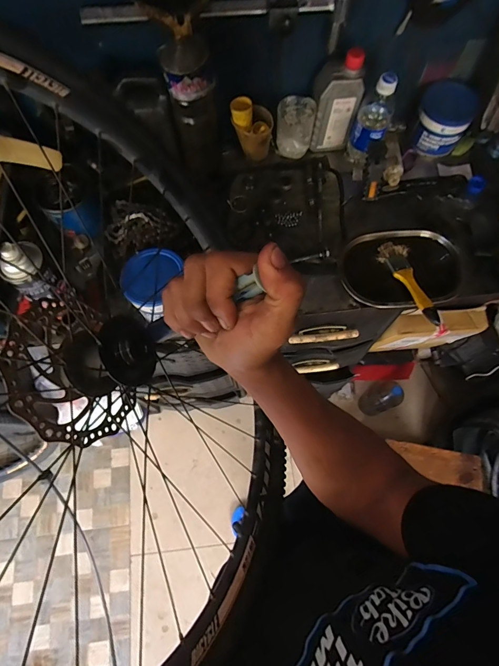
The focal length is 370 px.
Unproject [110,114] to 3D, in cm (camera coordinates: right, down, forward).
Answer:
(-16.2, -25.5, 42.9)

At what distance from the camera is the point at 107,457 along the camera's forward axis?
139.1cm

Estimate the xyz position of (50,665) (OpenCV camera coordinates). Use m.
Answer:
(-0.641, 1.069, 1.182)

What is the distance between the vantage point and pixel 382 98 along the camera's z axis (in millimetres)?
645

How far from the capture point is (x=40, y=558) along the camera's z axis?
1.29 metres

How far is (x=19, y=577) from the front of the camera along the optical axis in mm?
1251

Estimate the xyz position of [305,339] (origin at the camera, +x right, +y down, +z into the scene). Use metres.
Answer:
(0.112, 0.013, 0.738)

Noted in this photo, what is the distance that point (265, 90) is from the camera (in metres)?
0.66

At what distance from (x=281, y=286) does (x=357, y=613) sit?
0.774 feet

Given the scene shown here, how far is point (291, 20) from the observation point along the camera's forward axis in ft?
1.77

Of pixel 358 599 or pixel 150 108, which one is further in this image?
pixel 150 108

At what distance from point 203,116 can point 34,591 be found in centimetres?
155.1

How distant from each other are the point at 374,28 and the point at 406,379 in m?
1.08

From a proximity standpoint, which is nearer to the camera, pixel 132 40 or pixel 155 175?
pixel 155 175

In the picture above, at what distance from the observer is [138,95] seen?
611 millimetres

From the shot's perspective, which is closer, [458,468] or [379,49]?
[379,49]

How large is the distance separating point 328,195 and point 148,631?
1.41 meters

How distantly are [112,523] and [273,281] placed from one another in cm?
140.9

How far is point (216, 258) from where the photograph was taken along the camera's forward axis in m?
0.24

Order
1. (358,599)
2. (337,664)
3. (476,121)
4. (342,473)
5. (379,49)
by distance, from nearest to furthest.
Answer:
1. (337,664)
2. (358,599)
3. (342,473)
4. (379,49)
5. (476,121)

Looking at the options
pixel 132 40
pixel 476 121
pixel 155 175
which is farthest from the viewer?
pixel 476 121

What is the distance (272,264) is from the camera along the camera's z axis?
0.22m

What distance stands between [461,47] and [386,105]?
16.4cm
